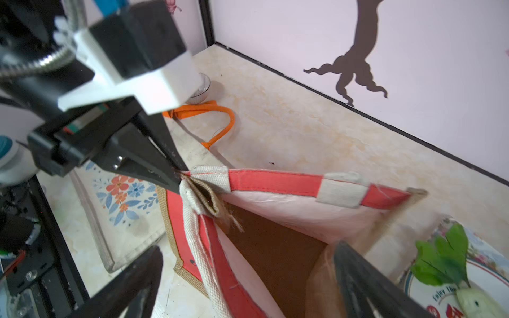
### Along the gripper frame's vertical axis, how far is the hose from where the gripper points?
8.5 centimetres up relative to the gripper axis.

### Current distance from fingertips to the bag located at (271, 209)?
The bag located at (271, 209) is 10.6 centimetres away.

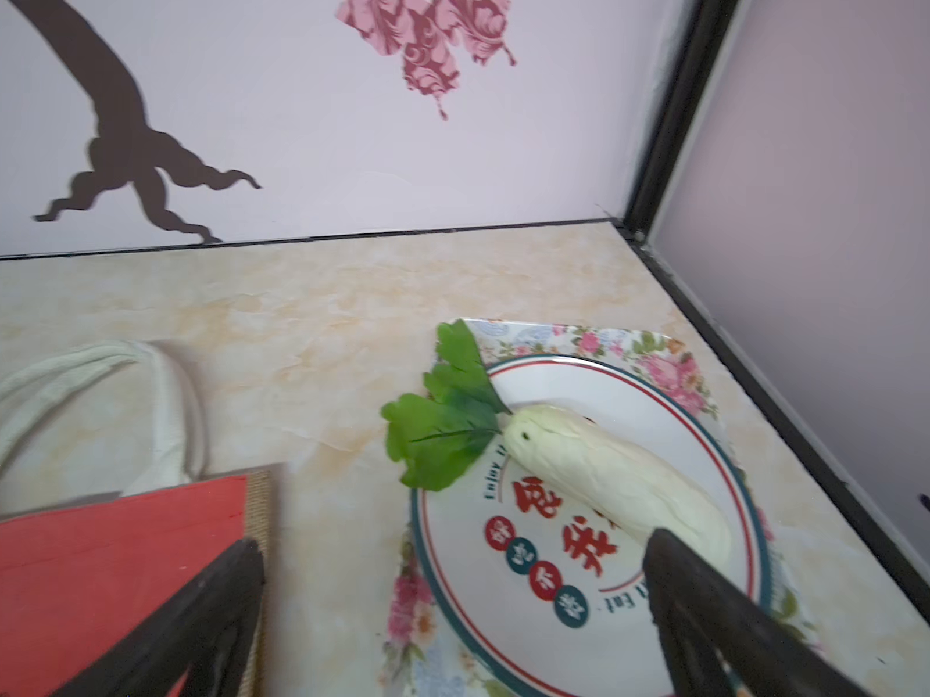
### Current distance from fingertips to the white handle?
The white handle is 27.5 centimetres away.

